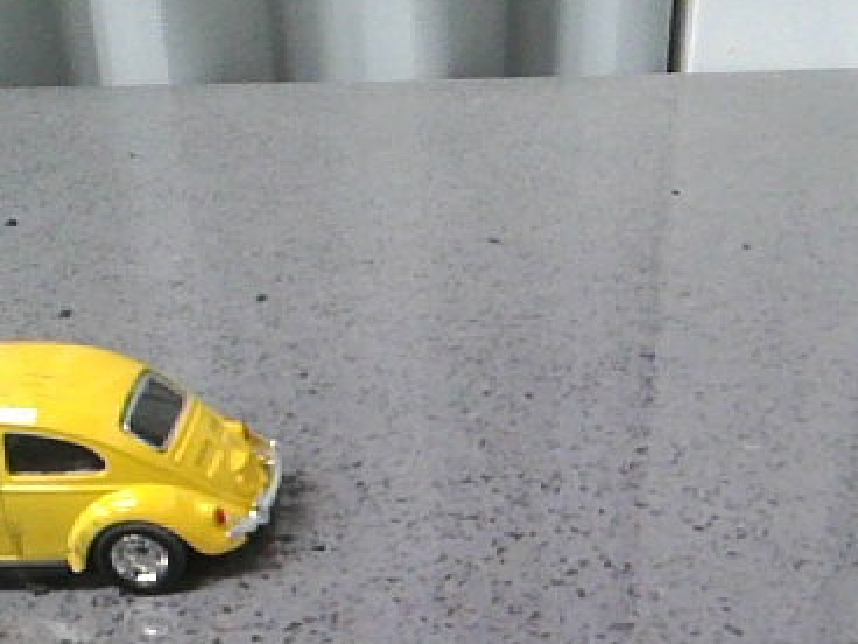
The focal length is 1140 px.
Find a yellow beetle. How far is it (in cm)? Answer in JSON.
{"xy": [29, 453], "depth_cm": 22.8}
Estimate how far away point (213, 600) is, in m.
0.24
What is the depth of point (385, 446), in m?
0.29
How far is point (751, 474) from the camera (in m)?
0.28
